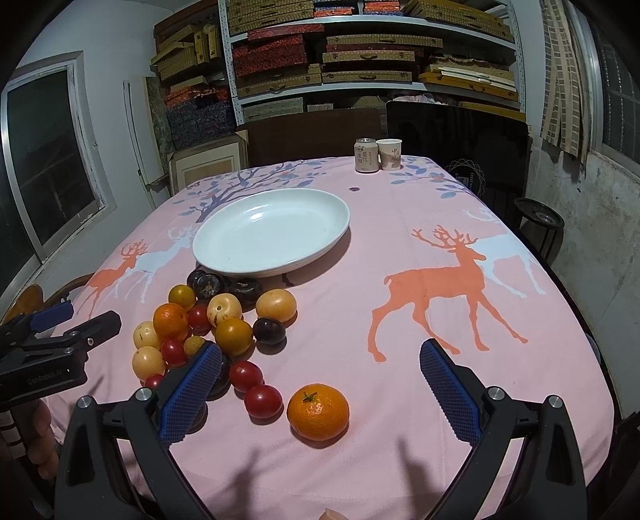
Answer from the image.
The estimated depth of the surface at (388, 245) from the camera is 353 millimetres.
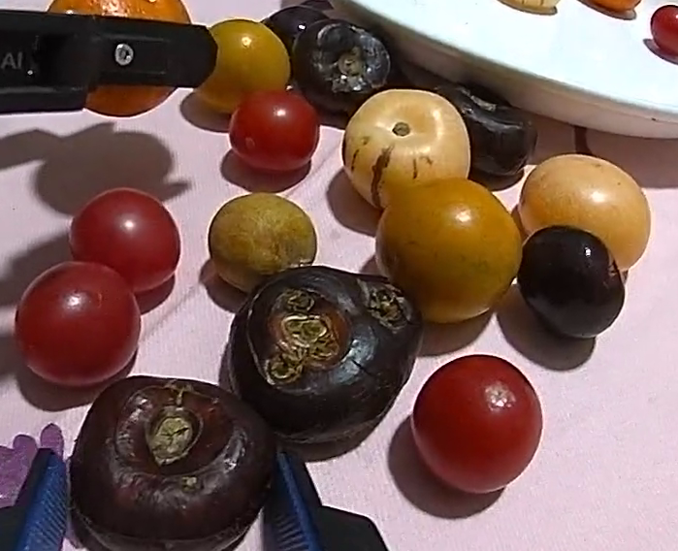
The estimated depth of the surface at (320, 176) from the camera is 199 millimetres.
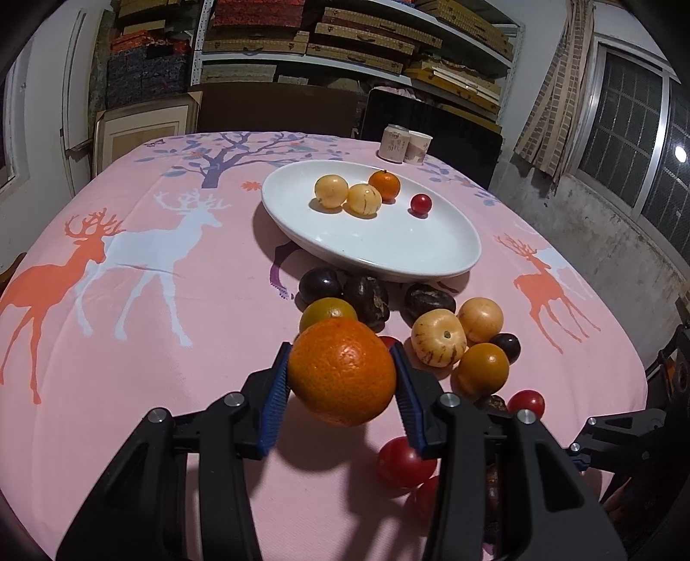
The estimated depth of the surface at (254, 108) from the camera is 1075 millimetres.
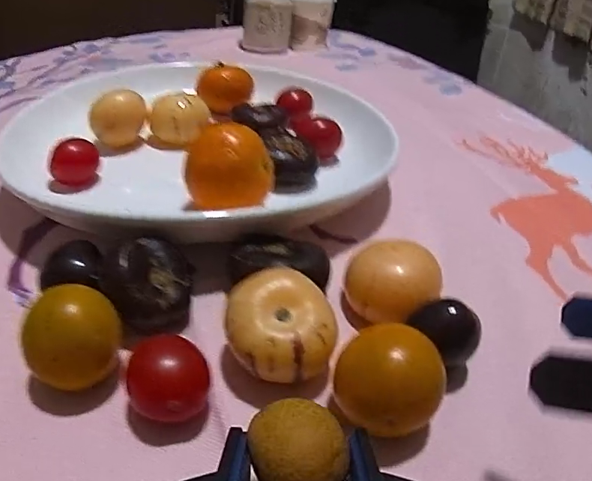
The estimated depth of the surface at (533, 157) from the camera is 404 millimetres.
